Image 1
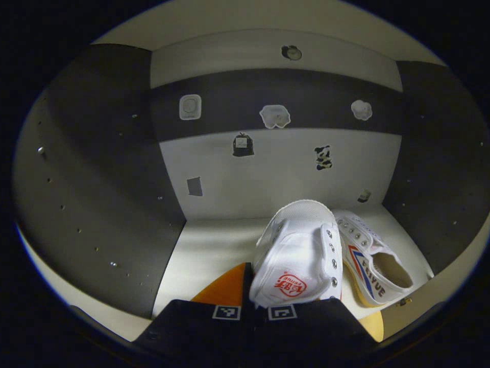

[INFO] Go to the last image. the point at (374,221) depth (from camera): 28 cm
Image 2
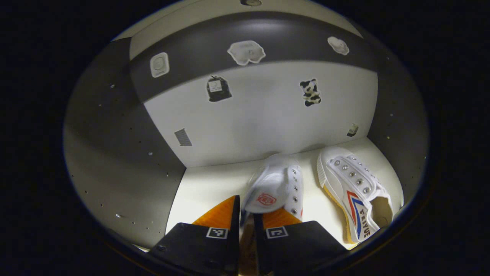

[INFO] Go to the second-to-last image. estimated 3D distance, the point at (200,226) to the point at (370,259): 33 cm
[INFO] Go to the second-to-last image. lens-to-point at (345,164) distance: 26 cm
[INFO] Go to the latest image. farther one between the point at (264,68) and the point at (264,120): the point at (264,120)
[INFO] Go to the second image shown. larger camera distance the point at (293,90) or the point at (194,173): the point at (194,173)
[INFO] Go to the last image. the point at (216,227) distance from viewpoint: 6 cm
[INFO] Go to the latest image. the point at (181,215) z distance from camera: 17 cm
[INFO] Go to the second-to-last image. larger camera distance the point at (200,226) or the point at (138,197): the point at (200,226)
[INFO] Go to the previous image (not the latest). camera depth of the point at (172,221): 29 cm
